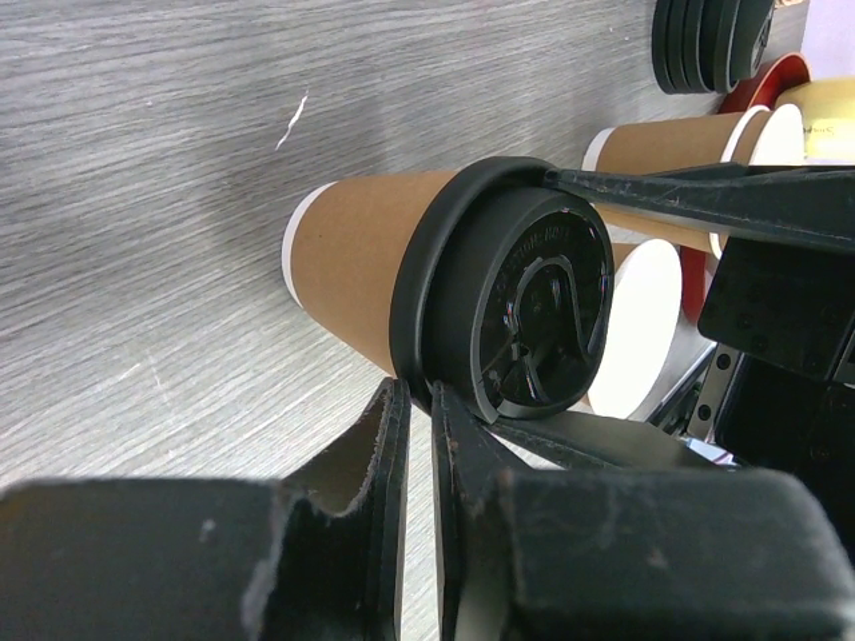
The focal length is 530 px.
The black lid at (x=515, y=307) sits 4 centimetres from the gripper's fingertips.
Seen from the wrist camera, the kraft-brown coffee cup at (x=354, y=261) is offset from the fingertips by 2 centimetres to the left.
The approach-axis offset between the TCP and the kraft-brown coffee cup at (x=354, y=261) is 3 centimetres.
